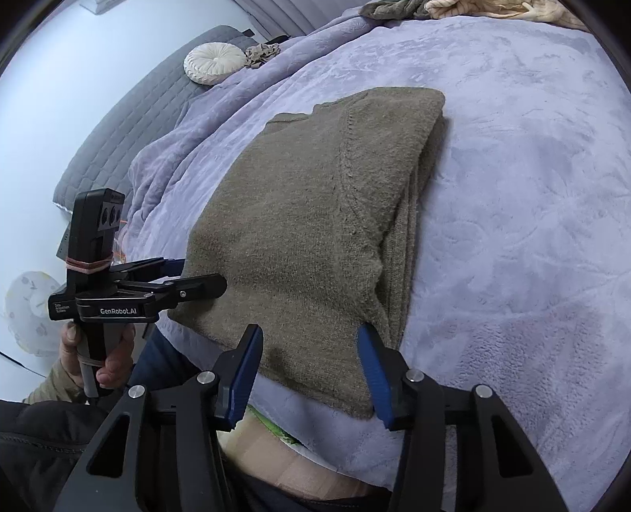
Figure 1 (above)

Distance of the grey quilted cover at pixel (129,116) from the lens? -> 830 mm
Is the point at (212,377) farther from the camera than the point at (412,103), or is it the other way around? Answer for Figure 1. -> the point at (412,103)
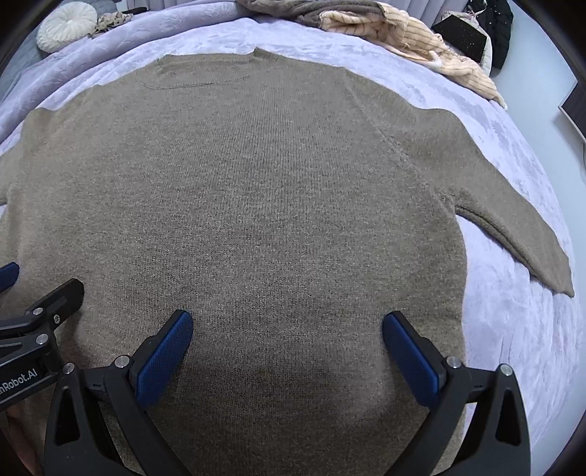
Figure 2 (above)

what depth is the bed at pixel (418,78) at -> 230 mm
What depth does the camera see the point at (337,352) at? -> 91 mm
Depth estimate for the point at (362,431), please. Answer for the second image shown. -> 76 mm
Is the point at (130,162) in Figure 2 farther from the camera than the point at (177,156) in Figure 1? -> no
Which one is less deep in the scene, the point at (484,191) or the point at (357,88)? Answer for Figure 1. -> the point at (484,191)
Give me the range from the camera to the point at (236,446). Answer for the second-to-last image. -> 198 mm
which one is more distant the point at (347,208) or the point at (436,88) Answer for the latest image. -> the point at (436,88)
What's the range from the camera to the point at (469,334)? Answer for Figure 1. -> 90 mm
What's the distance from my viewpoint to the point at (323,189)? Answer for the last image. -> 124 mm
